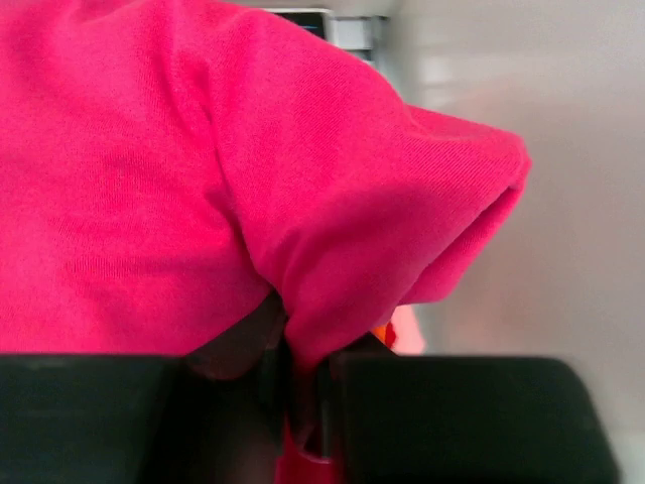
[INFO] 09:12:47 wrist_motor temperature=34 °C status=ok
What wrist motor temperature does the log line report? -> 34 °C
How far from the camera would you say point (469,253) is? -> around 4.3in
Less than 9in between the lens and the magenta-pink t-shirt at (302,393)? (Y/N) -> Y
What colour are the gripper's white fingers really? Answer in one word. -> Black
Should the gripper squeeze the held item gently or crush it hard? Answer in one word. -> Gently
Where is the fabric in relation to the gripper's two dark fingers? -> The fabric is pinched between the two fingers, with most of it spread out beyond them.
